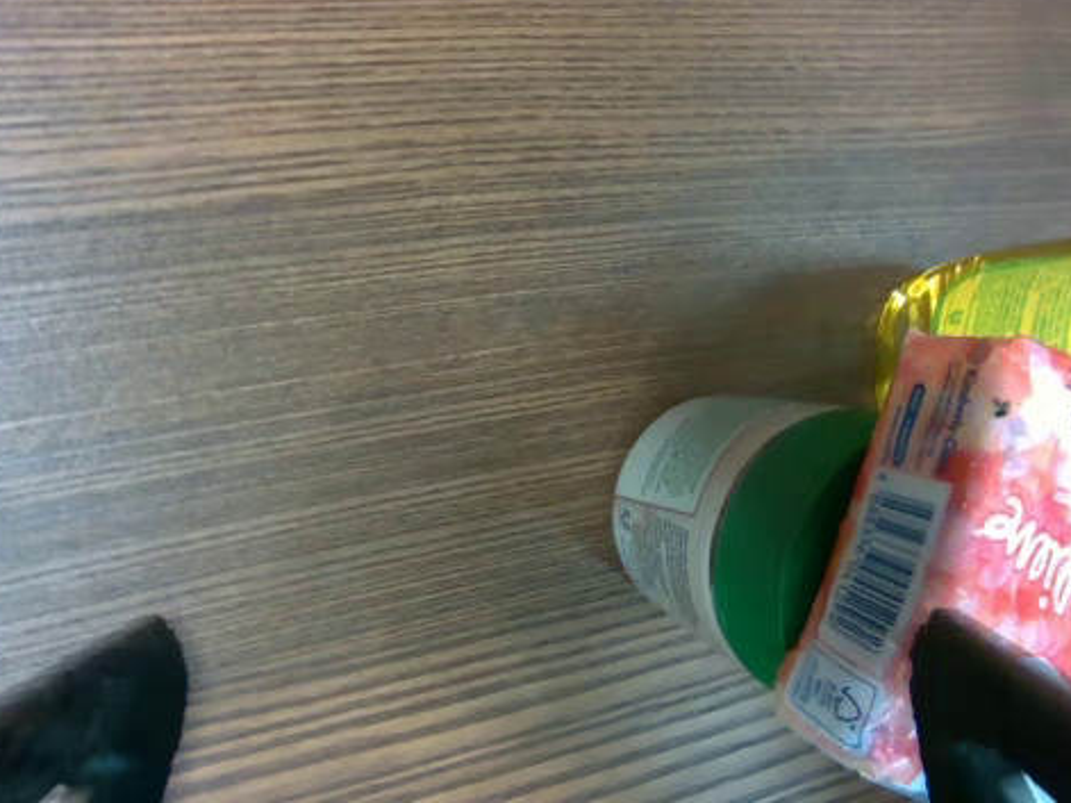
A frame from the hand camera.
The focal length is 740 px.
- Looking at the picture, what's the actual width of the barcode seen at (878, 583) (cm)?
= 1.2
- I need the length of the barcode seen at (878, 583). [cm]
= 3.0
- need distance the green lid seen at (787, 503) to the barcode seen at (878, 583)
[cm]
= 2.5
- Which one is deeper in the image, the barcode seen at (878, 583) or the green lid?
= green lid
